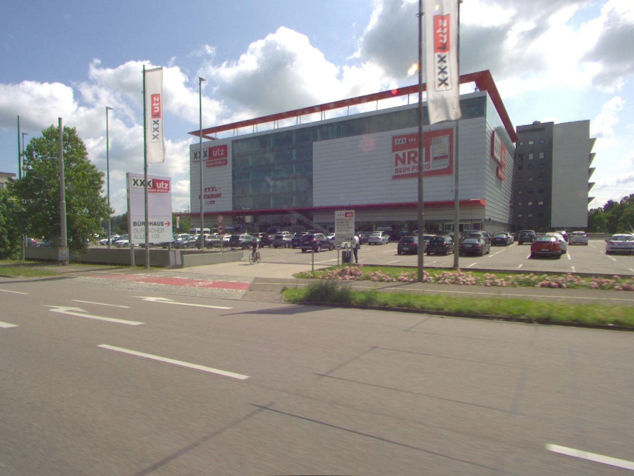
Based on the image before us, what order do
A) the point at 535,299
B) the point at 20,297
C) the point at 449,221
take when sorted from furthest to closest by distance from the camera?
1. the point at 449,221
2. the point at 20,297
3. the point at 535,299

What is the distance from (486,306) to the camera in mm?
8786

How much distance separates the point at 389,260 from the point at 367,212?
5312 cm

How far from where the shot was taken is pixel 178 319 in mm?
8520

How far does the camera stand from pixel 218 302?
1151 cm

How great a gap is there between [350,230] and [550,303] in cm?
1332

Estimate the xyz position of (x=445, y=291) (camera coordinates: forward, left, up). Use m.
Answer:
(12.03, -3.96, -1.59)

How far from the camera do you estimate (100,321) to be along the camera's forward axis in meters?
8.25

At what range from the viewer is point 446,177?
7146 centimetres

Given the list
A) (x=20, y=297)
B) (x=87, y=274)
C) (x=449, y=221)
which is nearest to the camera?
(x=20, y=297)

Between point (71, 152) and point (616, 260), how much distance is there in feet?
129

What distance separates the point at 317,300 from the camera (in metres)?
10.6

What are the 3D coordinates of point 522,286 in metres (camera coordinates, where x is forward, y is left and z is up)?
(12.73, -6.69, -1.50)

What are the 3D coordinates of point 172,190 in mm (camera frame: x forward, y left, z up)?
(26302, 9798, 3087)

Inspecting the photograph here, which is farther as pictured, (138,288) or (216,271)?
(216,271)

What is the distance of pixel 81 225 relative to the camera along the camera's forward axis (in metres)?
28.7

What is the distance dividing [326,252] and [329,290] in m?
26.0

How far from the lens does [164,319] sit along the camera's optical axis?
28.0ft

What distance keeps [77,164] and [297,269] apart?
2204 centimetres

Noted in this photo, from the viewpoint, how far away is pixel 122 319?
8.64m

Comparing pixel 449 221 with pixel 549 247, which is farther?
pixel 449 221

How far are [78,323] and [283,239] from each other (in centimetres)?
3759

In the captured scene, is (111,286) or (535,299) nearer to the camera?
(535,299)
